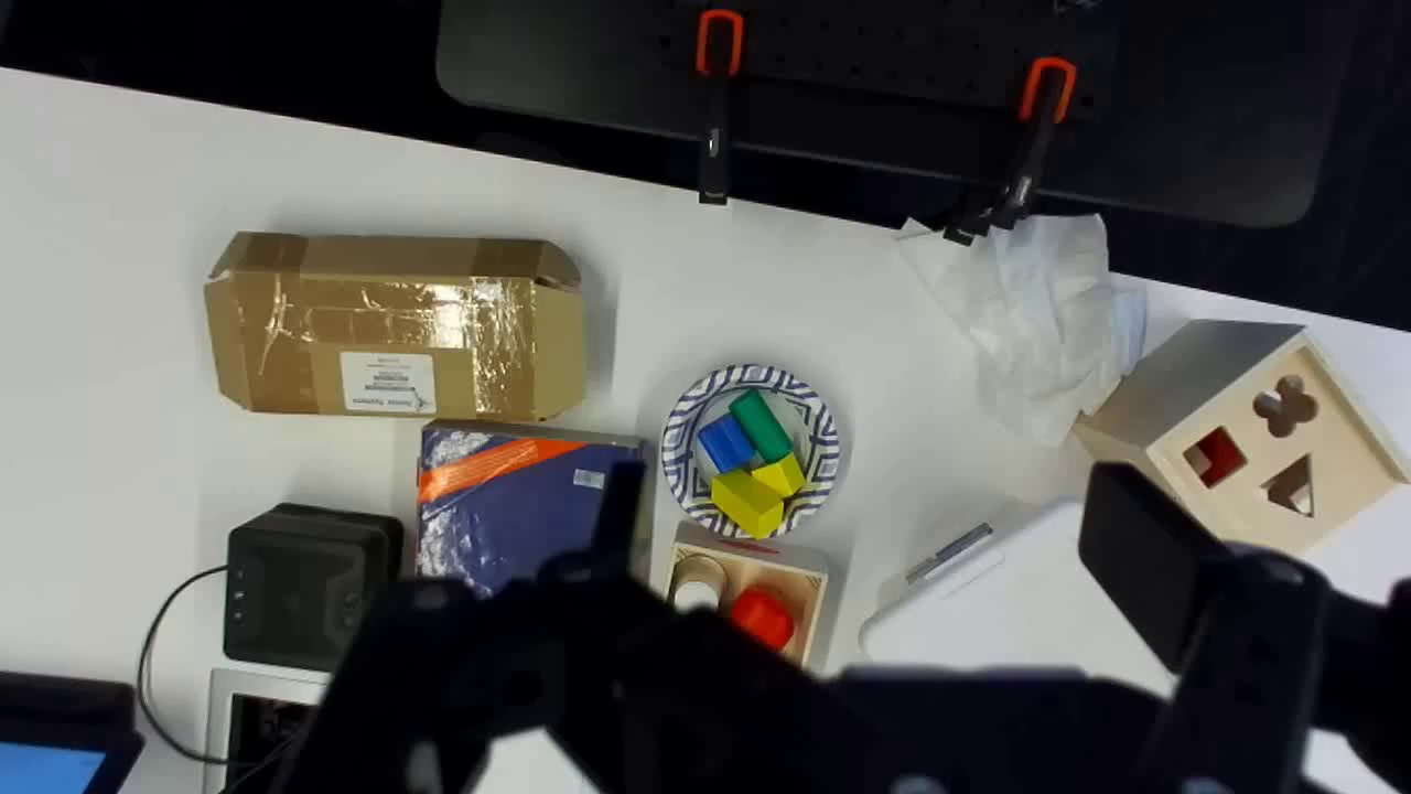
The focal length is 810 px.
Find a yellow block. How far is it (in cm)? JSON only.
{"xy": [746, 500], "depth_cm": 66.9}
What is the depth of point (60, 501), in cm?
74.8
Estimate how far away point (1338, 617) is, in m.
0.111
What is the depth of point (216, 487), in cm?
74.3
